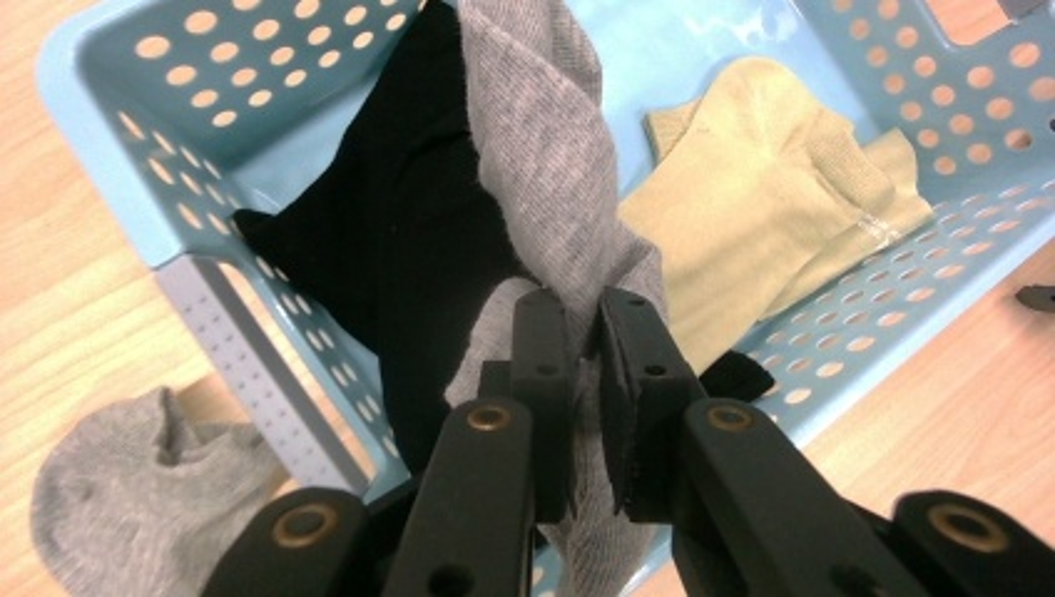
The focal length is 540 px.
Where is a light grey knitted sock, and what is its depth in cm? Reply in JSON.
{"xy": [155, 483], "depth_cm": 18.6}
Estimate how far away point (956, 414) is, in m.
0.273
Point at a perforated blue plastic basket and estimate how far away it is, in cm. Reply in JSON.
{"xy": [202, 93], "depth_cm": 17.9}
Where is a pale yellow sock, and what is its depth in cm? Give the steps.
Pixel: (760, 187)
Opposite edges: (687, 105), (817, 285)
Size in the image = √((817 − 687)² + (285 − 105)²) = 222 px
Actual size ≈ 9.9 cm
Depth = focal length × actual size ÷ size in the image = 540 × 9.9 ÷ 222 = 24.1 cm
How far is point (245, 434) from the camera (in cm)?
18.2
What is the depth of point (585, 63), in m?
0.117
